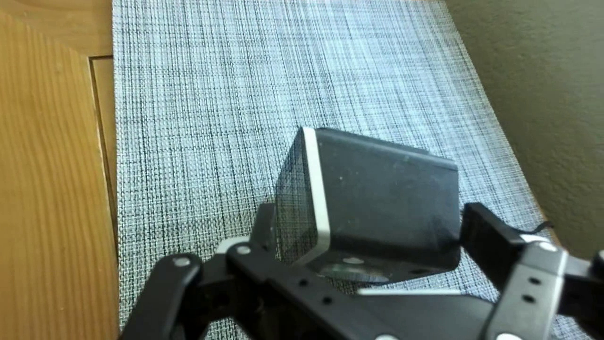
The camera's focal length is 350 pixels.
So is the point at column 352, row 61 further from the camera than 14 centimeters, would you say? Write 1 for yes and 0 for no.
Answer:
1
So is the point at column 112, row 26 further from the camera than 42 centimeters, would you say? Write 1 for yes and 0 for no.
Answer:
0
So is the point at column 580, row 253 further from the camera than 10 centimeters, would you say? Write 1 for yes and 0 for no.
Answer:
1
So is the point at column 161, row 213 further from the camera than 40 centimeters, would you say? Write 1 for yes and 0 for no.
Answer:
0
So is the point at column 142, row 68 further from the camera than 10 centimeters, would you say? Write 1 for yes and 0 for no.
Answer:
1
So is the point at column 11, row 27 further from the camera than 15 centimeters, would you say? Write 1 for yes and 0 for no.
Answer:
1
